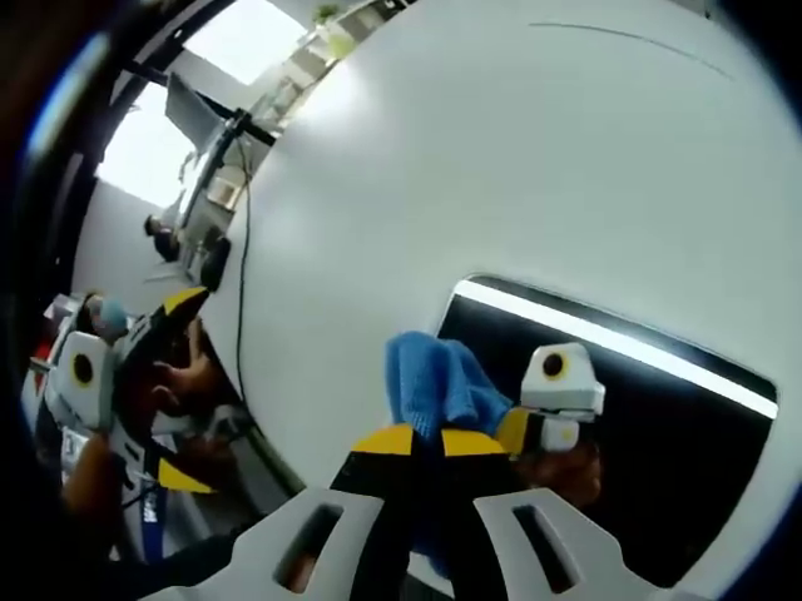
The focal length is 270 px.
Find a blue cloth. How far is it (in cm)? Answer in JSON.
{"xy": [439, 385], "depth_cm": 11.0}
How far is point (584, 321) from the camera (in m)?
0.107
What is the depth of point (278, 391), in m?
0.213
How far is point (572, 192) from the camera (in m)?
0.124
